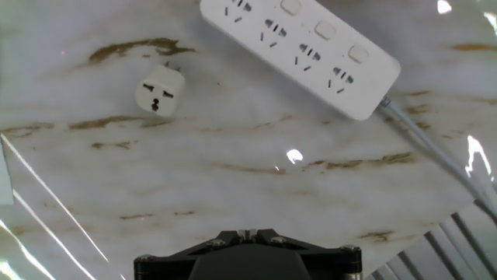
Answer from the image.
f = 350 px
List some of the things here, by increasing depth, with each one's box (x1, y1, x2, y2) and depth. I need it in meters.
white plug adapter: [135, 65, 186, 117]; 0.340 m
white power strip: [200, 0, 401, 121]; 0.350 m

